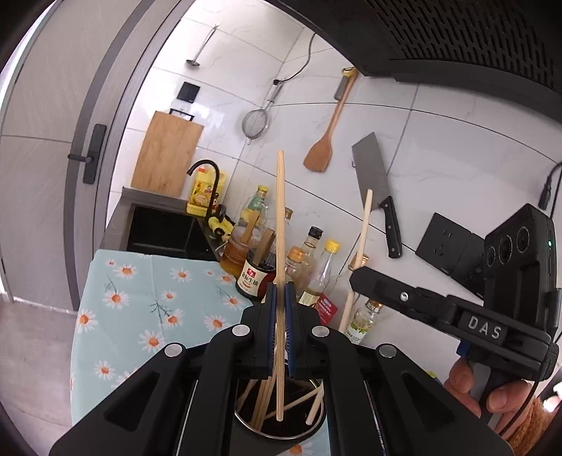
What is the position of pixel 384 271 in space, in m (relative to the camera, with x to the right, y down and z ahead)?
(0.210, 0.075, 0.410)

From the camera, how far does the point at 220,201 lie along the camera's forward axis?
1.062 meters

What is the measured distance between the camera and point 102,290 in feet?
1.099

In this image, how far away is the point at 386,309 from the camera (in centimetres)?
39.2

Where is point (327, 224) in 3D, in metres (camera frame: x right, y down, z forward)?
(0.115, -0.027, 0.553)

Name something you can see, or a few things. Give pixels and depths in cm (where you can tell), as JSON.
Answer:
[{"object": "round metal utensil holder", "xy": [281, 433]}, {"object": "counter", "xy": [140, 315], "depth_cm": 34.4}, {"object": "cleaver", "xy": [378, 185], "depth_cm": 43.4}, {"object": "wooden spatula", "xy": [324, 140], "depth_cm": 58.4}]

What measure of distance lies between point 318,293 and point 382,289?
0.351 metres

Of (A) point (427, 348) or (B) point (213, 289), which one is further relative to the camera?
(B) point (213, 289)

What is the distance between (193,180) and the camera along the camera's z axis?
3.182 ft

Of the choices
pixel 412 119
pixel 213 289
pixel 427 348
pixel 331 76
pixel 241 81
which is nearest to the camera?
pixel 427 348

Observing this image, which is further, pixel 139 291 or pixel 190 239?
pixel 190 239

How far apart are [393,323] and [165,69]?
1212mm

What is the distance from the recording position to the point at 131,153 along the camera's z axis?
2.493 feet

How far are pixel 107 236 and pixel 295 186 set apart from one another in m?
0.623

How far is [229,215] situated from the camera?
1.021 m

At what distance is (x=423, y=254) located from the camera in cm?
34.4

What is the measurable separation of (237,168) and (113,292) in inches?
33.47

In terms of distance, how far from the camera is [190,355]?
0.223 ft
